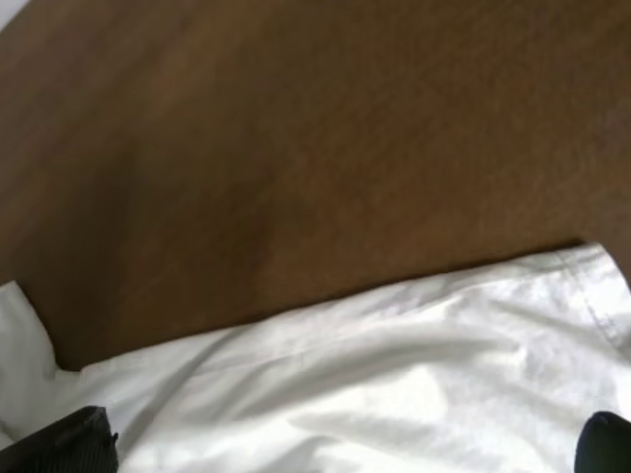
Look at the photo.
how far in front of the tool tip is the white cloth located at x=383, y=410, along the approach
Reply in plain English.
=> 145 mm ahead.
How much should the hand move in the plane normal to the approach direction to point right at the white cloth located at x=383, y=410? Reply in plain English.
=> Shift 20 mm to the right and 125 mm down.
